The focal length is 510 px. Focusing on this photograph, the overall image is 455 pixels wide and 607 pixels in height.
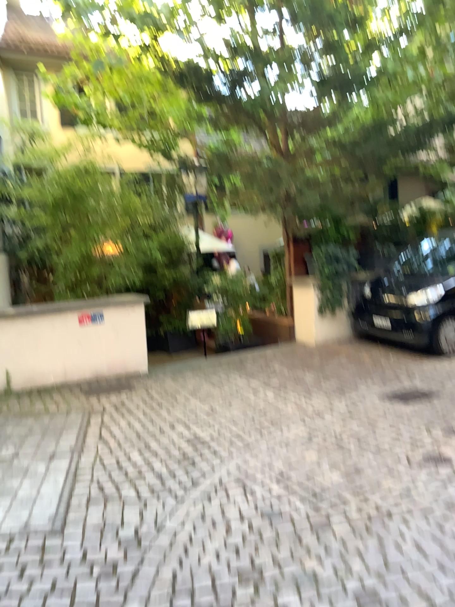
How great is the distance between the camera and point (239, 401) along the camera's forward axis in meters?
4.67

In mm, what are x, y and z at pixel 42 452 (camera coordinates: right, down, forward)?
(-1331, 1130, 3666)

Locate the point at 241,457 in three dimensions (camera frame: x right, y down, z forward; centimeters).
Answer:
(11, 111, 349)

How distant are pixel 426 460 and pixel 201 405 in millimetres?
1973

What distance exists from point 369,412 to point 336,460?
905 mm

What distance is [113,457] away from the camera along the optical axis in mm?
3557

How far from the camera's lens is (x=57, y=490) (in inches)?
121

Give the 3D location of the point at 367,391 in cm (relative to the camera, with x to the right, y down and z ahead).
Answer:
(131, 88, 472)

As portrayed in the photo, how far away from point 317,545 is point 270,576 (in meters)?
0.35

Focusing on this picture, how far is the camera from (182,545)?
98.6 inches

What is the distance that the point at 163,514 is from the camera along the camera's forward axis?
2.82 meters

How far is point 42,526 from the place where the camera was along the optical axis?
269 centimetres

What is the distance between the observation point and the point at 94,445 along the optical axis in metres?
3.74

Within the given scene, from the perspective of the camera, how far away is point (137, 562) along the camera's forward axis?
237 centimetres

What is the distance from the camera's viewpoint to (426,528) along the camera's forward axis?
260 centimetres
